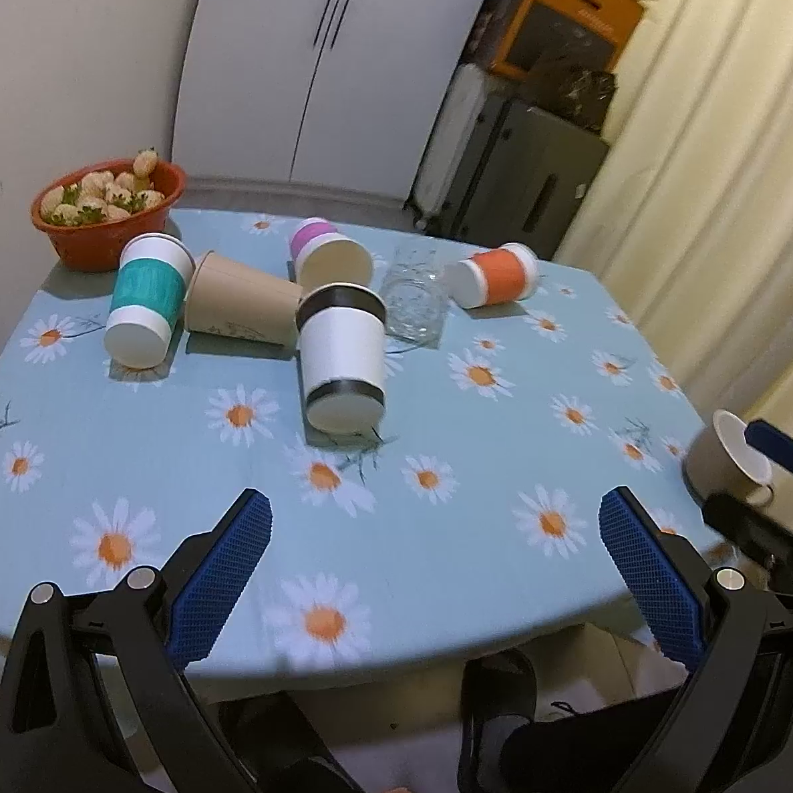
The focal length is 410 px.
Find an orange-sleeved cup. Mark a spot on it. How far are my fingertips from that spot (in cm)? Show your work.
Where the fingertips would meet: at (437, 485), depth ≈ 13.1 cm
Orange-sleeved cup: at (494, 276), depth ≈ 44.2 cm
Ahead = object depth - fingertip depth = 44.2 - 13.1 = 31.1 cm
Right of the fingertips ≈ 6.1 cm
Down from the fingertips ≈ -14.7 cm
Total distance = sqrt(ahead^2 + right^2 + down^2) = sqrt(31.1^2 + 6.1^2 + (-14.7)^2) = 34.9 cm
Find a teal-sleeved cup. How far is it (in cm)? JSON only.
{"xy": [146, 299], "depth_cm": 24.1}
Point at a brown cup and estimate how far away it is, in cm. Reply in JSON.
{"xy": [240, 302], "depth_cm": 28.8}
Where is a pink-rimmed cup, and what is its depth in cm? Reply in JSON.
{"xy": [330, 256], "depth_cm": 35.0}
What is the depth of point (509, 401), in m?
0.38
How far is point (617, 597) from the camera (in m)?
0.27
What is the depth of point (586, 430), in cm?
39.0
